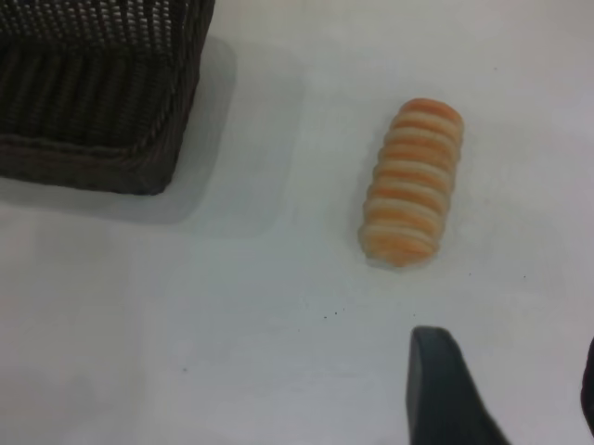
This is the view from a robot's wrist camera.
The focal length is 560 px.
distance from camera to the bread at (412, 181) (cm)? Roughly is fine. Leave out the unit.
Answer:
44
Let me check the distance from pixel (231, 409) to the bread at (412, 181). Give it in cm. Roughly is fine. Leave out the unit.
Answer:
22
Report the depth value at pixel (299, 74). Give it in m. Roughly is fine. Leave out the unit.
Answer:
0.53
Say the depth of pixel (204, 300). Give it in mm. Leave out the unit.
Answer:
448
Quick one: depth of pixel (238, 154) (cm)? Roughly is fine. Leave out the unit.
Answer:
50
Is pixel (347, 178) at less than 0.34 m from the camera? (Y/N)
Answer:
N
